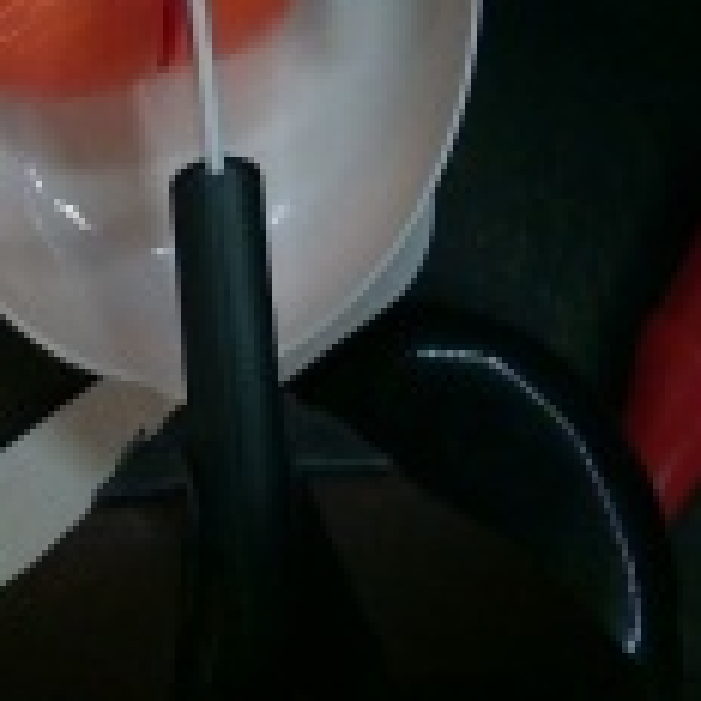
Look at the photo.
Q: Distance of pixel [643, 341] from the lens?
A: 24.3 centimeters
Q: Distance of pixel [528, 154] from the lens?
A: 25.2 centimeters
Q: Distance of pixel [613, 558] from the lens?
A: 23.0 centimeters
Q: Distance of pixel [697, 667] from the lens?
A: 25.1 centimeters
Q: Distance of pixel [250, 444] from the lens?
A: 10.8 centimeters
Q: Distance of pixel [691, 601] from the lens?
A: 25.1 centimeters
